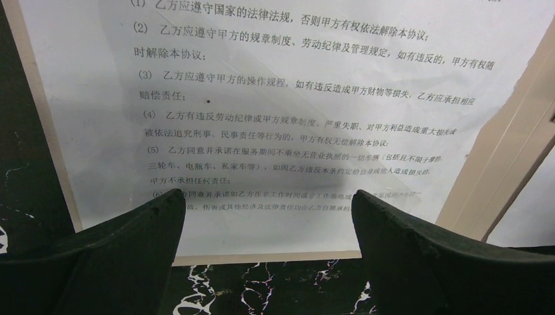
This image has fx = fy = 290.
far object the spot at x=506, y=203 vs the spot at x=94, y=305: spot at x=506, y=203
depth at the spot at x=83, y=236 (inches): 3.3
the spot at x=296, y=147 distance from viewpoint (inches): 5.7
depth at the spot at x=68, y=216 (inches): 5.6
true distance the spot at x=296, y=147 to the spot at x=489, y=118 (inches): 4.2
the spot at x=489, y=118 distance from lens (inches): 6.2
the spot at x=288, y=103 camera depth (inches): 5.2
